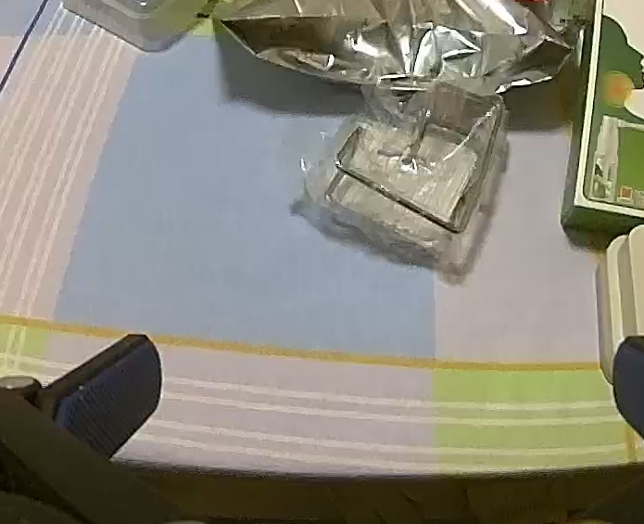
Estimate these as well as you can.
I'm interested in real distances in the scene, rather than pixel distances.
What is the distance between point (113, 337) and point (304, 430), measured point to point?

8.1 centimetres

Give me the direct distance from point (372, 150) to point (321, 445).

11.8 centimetres

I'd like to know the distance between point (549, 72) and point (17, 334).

24.7 centimetres

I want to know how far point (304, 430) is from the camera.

23.7 centimetres

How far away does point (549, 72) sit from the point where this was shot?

27.9 centimetres

